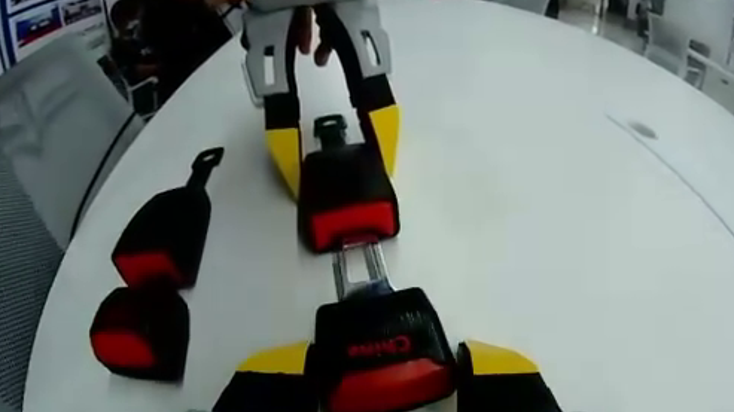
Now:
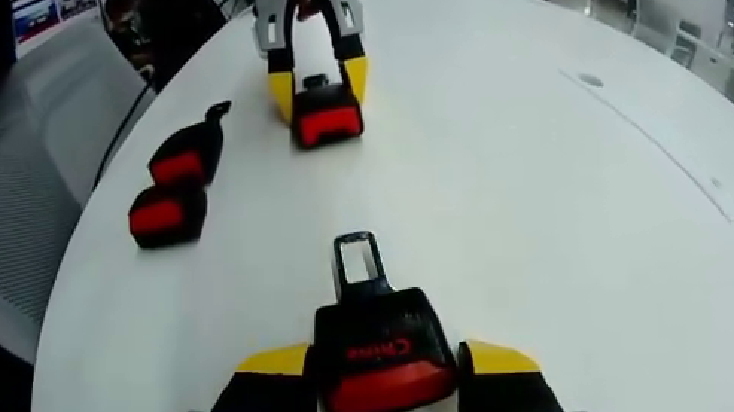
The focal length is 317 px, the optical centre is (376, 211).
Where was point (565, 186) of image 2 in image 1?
[638, 287]
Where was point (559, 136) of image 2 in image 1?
[622, 207]
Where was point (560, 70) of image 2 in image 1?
[603, 109]
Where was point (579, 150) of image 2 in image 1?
[646, 228]
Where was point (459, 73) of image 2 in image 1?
[497, 115]
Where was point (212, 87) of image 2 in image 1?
[201, 120]
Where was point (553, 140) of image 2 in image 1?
[618, 215]
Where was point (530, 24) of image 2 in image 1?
[558, 49]
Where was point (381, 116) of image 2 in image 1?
[410, 181]
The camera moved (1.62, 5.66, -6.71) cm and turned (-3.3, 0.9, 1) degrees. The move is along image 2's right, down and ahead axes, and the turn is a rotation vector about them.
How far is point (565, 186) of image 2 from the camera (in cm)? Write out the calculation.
Same point in image 1: (638, 287)
Lens distortion: too large to triangulate
Depth ≈ 21.7 cm
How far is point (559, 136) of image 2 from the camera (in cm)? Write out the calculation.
Same point in image 1: (622, 207)
Lens distortion: too large to triangulate
Depth ≈ 26.8 cm
